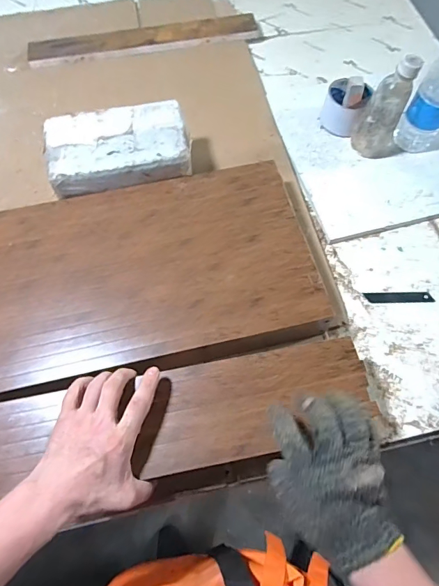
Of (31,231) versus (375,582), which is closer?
(375,582)

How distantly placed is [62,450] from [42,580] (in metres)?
0.87

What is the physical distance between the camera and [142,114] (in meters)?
0.60

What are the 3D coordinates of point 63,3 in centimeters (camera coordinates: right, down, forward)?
(-33.8, -62.7, 87.9)

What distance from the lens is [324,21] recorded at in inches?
33.39

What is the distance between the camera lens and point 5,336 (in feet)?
1.62

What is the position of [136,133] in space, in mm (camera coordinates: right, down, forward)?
(-120, -229, 583)

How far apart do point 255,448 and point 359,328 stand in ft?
0.78

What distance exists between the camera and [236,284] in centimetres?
52.0

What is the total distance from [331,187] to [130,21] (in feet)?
1.88

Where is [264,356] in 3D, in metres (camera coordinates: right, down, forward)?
(0.053, 0.074, 0.476)

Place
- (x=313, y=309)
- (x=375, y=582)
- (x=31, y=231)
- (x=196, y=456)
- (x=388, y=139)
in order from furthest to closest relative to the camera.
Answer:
(x=388, y=139)
(x=31, y=231)
(x=313, y=309)
(x=196, y=456)
(x=375, y=582)

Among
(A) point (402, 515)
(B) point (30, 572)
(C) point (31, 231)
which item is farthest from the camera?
(A) point (402, 515)

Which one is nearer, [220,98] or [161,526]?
[220,98]

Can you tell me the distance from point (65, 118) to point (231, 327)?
0.40m

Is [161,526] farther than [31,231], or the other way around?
[161,526]

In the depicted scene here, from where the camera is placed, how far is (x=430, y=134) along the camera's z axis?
0.68 metres

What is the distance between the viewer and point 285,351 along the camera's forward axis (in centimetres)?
47.8

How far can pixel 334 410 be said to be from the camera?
390 mm

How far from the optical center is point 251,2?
889 mm

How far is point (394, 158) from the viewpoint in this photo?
0.68 m

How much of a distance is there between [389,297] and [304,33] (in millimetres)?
602

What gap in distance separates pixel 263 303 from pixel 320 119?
1.341 ft
